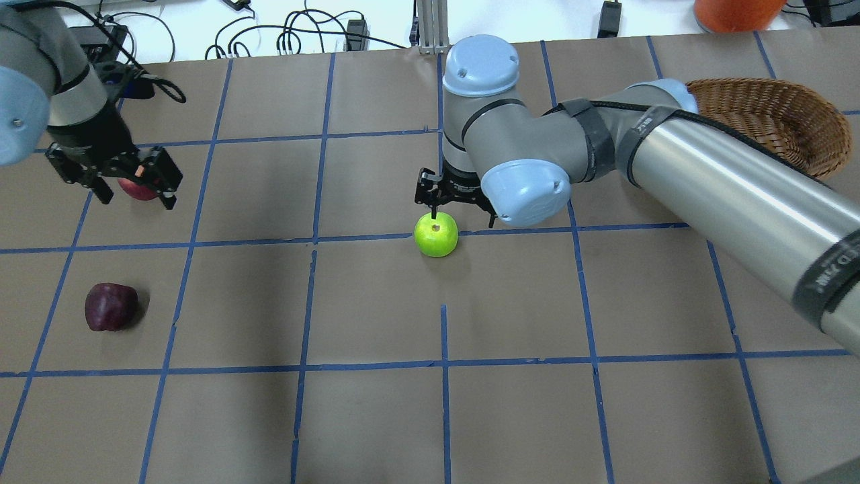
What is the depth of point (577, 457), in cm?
71.6
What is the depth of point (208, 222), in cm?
92.1
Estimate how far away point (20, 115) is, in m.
0.37
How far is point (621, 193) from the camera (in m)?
0.90
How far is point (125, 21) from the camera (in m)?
1.30
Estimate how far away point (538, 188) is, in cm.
42.5
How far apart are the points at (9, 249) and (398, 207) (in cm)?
76.9
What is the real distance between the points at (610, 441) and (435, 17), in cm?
85.7
